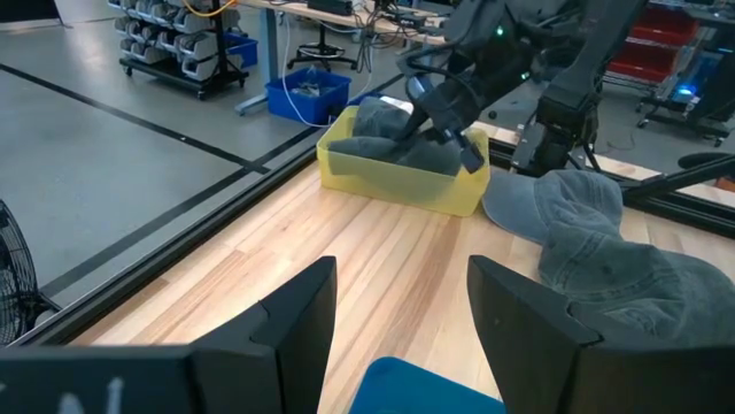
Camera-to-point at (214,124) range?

8.9 ft

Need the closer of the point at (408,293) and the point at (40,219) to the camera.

The point at (408,293)

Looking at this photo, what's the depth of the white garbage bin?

Not in frame

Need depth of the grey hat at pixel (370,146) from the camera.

1.8 ft

